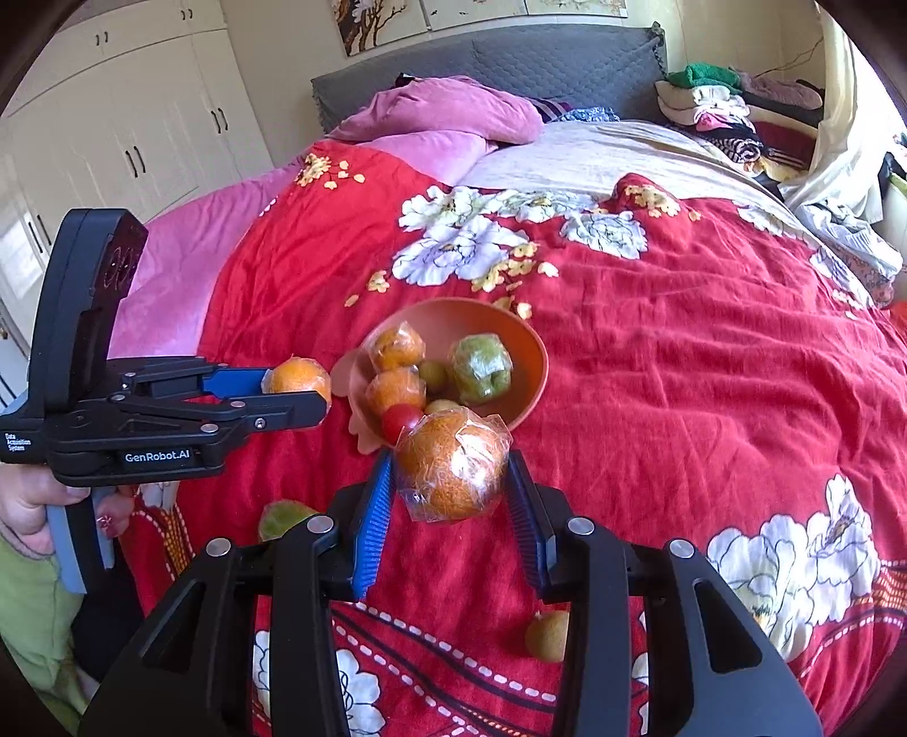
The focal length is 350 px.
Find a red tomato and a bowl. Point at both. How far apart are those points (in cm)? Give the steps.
Red tomato: pixel (391, 420), depth ~ 21.0 cm
Bowl: pixel (445, 321), depth ~ 28.6 cm
Difference across the image ~ 7.9 cm
Depth difference = 28.6 - 21.0 = 7.6 cm
Straight-line distance = sqrt(difference across the image**2 + depth difference**2) = sqrt(7.9**2 + 7.6**2) = 11.0 cm
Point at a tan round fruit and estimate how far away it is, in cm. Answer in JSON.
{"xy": [546, 635], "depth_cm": 11.6}
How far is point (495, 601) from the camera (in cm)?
14.5
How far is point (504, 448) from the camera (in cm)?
11.2
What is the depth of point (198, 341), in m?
0.362
